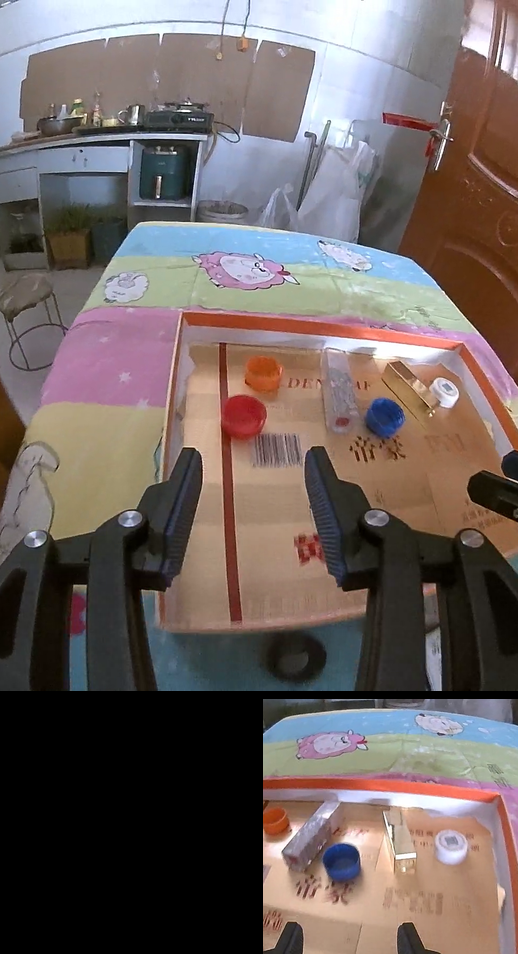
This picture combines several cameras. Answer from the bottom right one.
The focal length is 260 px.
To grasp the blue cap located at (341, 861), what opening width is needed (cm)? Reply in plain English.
Side to side, the width of the blue cap located at (341, 861) is about 3.1 centimeters.
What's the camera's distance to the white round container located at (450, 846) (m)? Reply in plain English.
The white round container located at (450, 846) has a depth from the camera of 0.205 meters.
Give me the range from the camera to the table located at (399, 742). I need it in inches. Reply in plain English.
Relative to the camera, the table located at (399, 742) sits at a depth of 14.4 inches.
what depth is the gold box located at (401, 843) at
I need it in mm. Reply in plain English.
The z-distance from the camera to the gold box located at (401, 843) is 206 millimeters.
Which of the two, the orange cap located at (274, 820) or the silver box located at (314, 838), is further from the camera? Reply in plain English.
Of the orange cap located at (274, 820) and the silver box located at (314, 838), the more remote from the camera is the orange cap.
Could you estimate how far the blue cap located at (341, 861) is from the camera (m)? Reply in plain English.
Relative to the camera, the blue cap located at (341, 861) sits at a depth of 0.217 meters.
